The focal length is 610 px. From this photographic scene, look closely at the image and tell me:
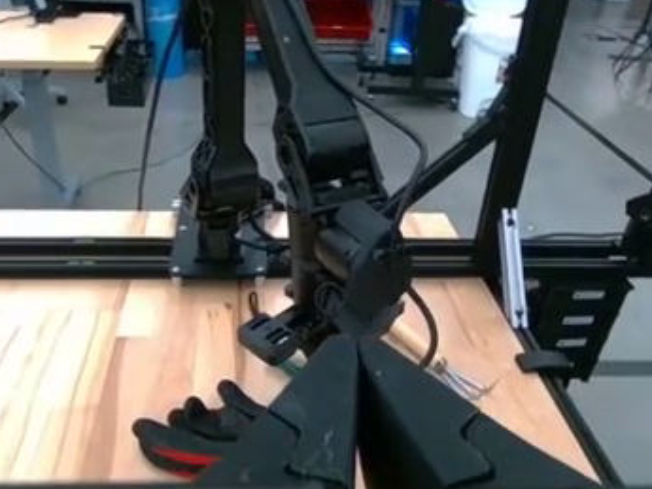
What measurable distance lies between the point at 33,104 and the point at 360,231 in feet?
8.39

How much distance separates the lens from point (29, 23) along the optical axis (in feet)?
7.57

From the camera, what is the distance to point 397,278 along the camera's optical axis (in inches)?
20.68

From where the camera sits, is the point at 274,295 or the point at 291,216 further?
the point at 274,295

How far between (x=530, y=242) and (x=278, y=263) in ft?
1.24

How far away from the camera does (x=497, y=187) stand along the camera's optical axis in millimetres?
792

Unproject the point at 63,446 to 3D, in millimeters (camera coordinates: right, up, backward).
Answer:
(-244, -188, -552)

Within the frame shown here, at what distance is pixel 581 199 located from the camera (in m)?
3.19

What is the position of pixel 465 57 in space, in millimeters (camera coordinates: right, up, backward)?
(895, 1201, -3999)

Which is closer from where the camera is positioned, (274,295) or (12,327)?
(12,327)

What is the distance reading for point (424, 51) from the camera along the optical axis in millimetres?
4297

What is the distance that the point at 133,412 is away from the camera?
0.60 metres

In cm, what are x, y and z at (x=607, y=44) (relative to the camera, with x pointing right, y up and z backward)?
(252.7, 179.9, -562.5)

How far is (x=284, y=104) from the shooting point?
0.52m

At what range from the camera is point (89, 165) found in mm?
3127

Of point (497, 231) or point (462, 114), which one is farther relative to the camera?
point (462, 114)

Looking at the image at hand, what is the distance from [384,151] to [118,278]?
292.8 cm

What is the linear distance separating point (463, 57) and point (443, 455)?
166.59 inches

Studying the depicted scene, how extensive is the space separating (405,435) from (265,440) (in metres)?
0.02

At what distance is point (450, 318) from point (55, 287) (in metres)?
0.50

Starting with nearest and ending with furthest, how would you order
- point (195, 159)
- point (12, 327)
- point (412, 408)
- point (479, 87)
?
1. point (412, 408)
2. point (12, 327)
3. point (195, 159)
4. point (479, 87)

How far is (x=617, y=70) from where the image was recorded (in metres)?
5.27

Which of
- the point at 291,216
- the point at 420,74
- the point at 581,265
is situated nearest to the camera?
the point at 291,216
